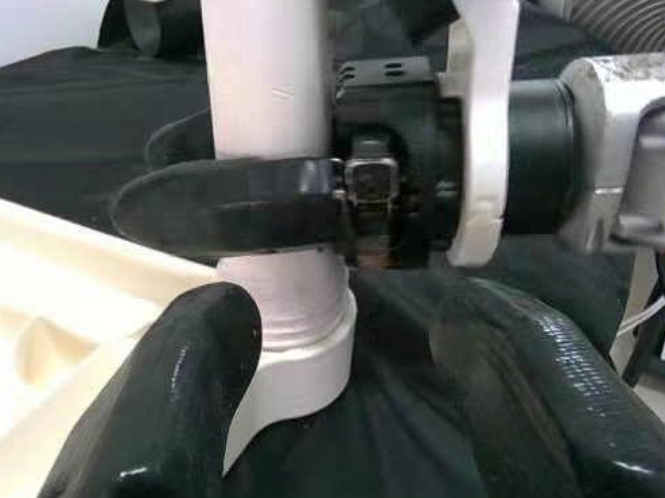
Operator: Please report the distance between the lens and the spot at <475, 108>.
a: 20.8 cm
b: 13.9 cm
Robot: b
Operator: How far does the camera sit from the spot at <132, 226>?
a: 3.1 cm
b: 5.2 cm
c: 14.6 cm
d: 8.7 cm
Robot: c
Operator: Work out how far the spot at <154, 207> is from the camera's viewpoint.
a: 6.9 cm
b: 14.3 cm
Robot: b
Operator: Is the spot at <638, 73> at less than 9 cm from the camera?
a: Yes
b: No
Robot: b
